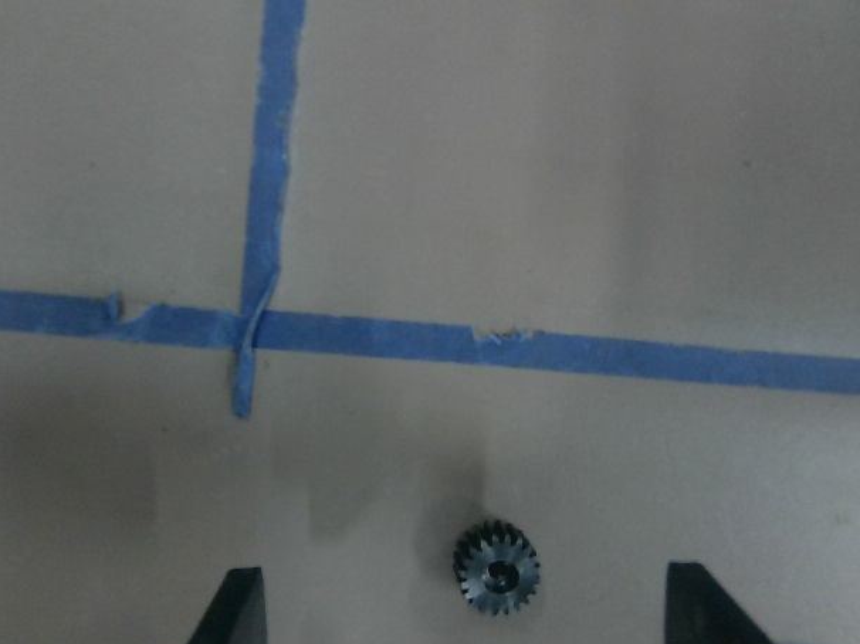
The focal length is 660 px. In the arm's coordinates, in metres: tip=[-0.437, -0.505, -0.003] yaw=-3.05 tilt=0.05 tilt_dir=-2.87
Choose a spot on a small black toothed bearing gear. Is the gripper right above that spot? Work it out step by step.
Small black toothed bearing gear: pixel (497, 569)
Where the gripper would land: (458, 572)
Offset right in the image ≈ 0.010 m
Offset up in the image ≈ -0.001 m
Image right, in the arm's axes = (cos(yaw), sin(yaw)) = (cos(-3.05), sin(-3.05)) = (-0.996, -0.091)
Image up, in the arm's axes = (-sin(yaw), cos(yaw)) = (0.091, -0.996)
Move = offset right × image right + offset up × image up = 0.010 × (-0.996, -0.091) + (-0.001) × (0.091, -0.996) = (-0.010, 0.000) m
Goal = tip + move = (-0.437, -0.505) + (-0.010, 0.000) = (-0.447, -0.505) m
Distance to move = √((-0.010)² + 0.000²) = 0.010 m
Lined up (within 0.02 m)? 0.010 < 0.02, so yes
